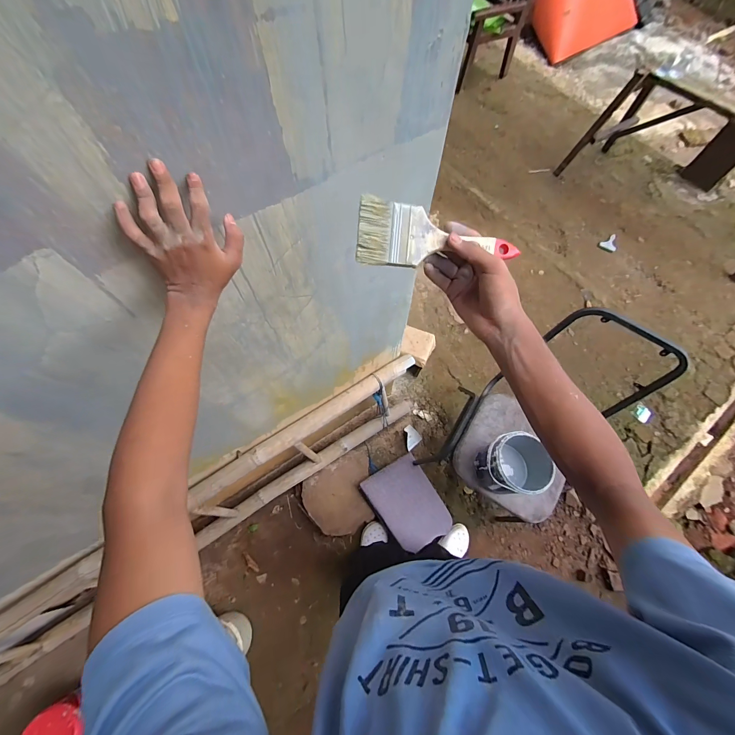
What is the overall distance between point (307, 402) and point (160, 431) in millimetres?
803

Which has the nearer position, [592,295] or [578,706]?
[578,706]

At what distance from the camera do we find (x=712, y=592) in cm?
24.8

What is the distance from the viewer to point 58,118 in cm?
27.8

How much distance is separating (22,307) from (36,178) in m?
0.157

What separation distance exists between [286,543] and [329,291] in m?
1.230

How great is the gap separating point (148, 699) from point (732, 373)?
8.820 ft

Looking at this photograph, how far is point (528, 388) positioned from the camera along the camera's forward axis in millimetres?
395

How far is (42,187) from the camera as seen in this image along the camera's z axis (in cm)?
30.8

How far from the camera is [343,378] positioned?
115.2cm

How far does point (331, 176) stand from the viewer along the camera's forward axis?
0.485 meters

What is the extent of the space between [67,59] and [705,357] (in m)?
2.675

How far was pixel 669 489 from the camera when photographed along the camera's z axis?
156.0 cm

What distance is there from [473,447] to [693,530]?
129.5cm

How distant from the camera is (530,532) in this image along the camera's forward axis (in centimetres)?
151.3

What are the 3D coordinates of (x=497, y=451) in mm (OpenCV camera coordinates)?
(411, 263, 1016)

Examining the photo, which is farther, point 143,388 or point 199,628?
point 143,388

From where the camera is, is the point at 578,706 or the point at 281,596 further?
the point at 281,596

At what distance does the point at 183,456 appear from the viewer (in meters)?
0.340

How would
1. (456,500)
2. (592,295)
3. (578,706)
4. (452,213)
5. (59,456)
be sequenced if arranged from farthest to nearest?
(452,213)
(592,295)
(456,500)
(59,456)
(578,706)

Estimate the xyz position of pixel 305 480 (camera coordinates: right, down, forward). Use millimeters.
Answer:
(-283, 515, 1475)

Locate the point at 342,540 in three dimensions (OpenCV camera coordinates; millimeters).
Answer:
(-110, 769, 1434)

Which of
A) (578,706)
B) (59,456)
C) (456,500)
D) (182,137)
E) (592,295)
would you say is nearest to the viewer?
(578,706)
